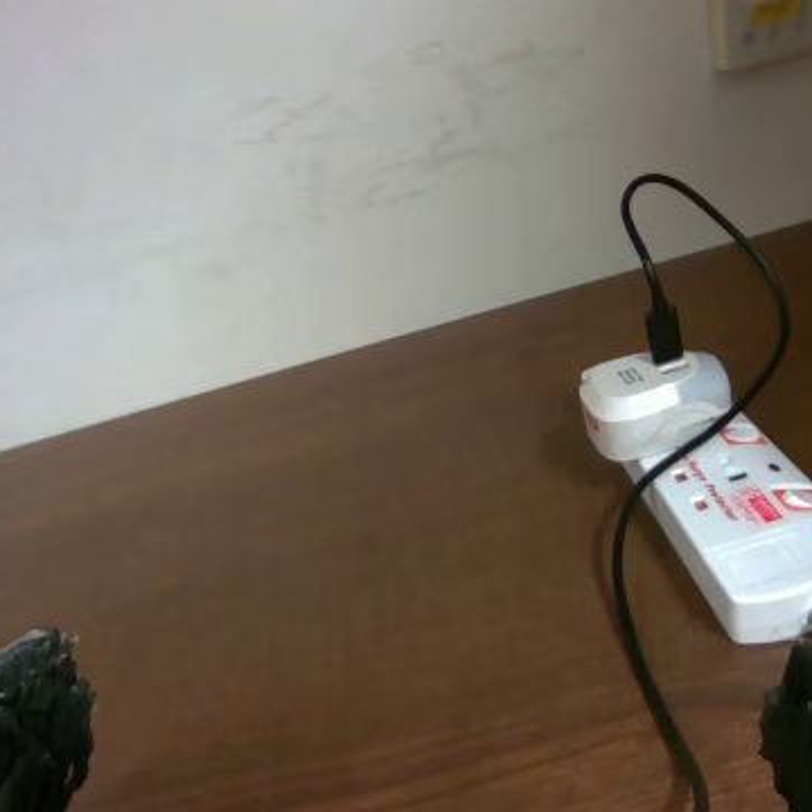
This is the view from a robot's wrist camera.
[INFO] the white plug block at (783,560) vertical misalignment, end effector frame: 10.4 cm down
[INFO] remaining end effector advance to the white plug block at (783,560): 16.4 cm
